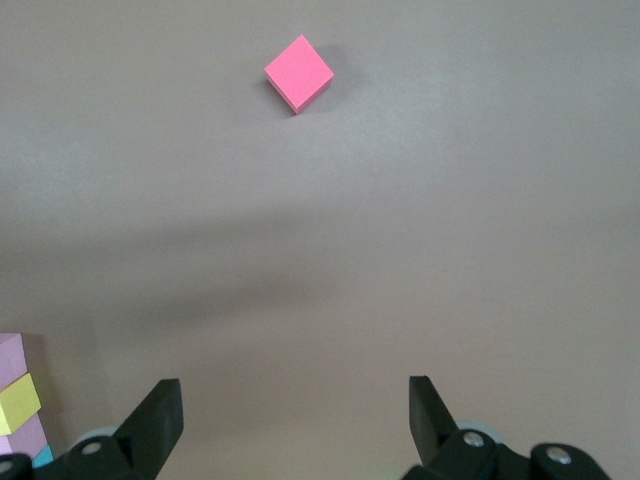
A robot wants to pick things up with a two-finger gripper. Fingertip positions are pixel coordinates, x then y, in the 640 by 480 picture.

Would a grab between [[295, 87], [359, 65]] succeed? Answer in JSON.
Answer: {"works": false, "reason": "finger_hits_object"}

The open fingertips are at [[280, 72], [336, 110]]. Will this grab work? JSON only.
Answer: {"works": false, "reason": "finger_hits_object"}

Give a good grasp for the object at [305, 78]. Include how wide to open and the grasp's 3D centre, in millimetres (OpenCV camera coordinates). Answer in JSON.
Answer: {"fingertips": [[275, 99], [325, 56]], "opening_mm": 81, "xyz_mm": [-28, -203, 480]}

